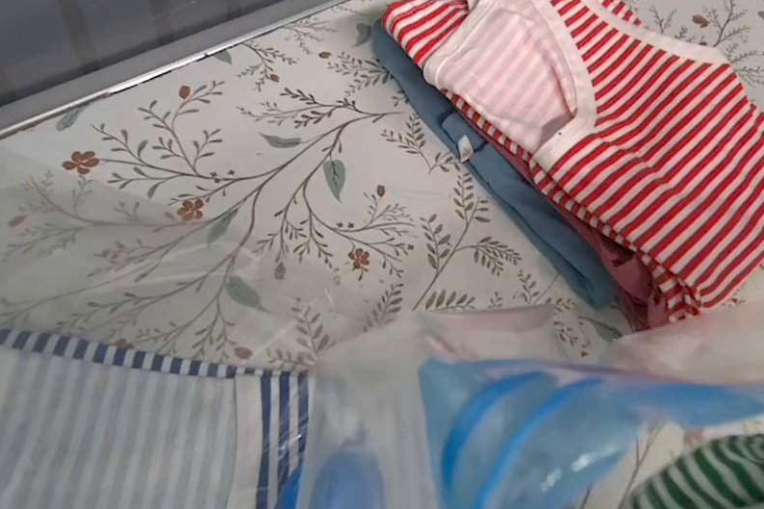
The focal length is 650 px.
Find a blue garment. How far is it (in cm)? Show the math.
Location: (527, 206)
Edge pixels: (371, 34), (612, 301)
Size in the image = √((612 - 371)² + (301 - 34)²) = 360 px
Real size ≈ 24.7 cm
Distance = focal length × real size / size in the image = 650 × 24.7 / 360 = 44.6 cm
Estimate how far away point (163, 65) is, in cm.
45.8
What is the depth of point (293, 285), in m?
0.376
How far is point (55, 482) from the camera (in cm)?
29.7
